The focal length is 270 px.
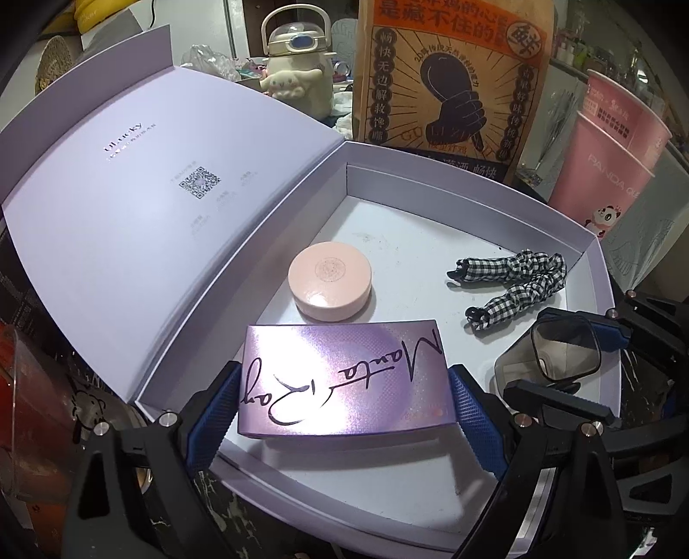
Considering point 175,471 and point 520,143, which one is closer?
point 175,471

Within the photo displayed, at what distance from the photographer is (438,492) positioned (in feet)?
0.34

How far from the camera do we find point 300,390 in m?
0.10

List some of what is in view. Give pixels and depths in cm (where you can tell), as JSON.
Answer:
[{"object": "brown paper bag", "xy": [448, 73]}, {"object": "pink round compact", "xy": [330, 286], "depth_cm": 15.1}, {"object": "checked fabric hair tie", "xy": [533, 289]}, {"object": "box lid", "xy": [151, 207], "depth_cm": 11.0}, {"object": "open lavender gift box", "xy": [474, 176], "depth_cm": 16.3}, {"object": "cream kettle", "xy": [297, 78], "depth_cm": 25.0}]

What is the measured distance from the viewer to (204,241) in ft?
0.38

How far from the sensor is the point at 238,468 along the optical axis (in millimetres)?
90

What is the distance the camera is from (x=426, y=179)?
183 mm

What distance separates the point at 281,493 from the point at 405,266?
0.523 feet

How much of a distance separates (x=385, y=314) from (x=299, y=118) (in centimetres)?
16.2

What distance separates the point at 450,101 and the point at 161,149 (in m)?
0.21

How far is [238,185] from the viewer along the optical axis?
0.13 m

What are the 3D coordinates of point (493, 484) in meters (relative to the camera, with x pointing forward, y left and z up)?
(0.102, -0.086, -0.111)

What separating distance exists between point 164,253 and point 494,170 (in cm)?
25.9

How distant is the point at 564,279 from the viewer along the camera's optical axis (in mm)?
145

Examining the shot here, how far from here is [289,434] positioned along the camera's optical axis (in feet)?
0.29

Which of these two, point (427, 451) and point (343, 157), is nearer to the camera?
point (427, 451)

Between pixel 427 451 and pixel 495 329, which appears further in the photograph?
pixel 495 329

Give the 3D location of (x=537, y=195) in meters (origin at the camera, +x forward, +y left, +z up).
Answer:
(0.251, -0.244, 0.120)
